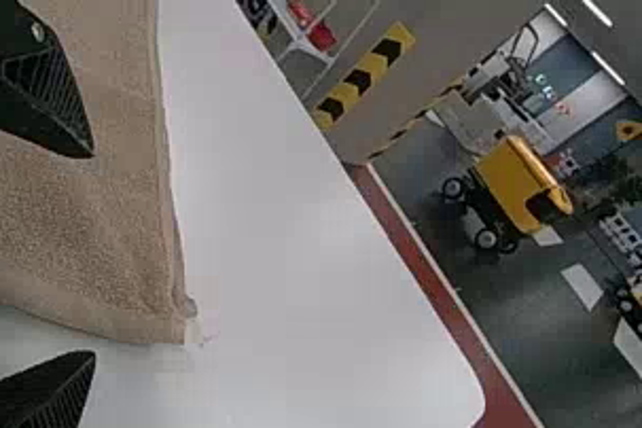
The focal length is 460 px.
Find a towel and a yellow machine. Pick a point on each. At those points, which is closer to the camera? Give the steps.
Towel: pixel (34, 227), depth ≈ 22.8 cm
Yellow machine: pixel (511, 191), depth ≈ 362.5 cm
Compare the depths: 22.8 < 362.5
Answer: towel
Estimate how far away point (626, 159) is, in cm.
1093.0
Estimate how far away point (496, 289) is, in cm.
353.2
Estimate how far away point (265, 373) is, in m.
0.288
